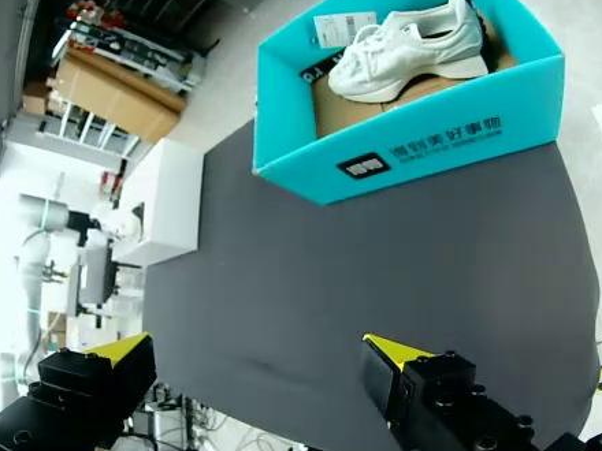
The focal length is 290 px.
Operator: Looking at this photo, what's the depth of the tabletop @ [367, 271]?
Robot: 0.413 m
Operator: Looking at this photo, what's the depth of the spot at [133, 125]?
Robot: 3.136 m
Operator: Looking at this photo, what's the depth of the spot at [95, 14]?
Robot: 2.018 m
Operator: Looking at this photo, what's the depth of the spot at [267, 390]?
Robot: 0.472 m
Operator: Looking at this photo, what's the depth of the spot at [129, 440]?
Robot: 1.672 m
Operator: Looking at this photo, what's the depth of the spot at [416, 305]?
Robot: 0.352 m
